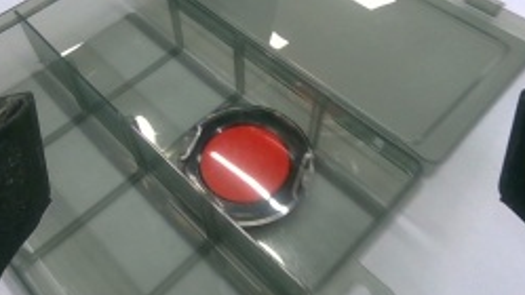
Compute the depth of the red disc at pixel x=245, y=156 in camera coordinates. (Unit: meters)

0.211

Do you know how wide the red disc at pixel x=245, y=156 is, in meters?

0.040

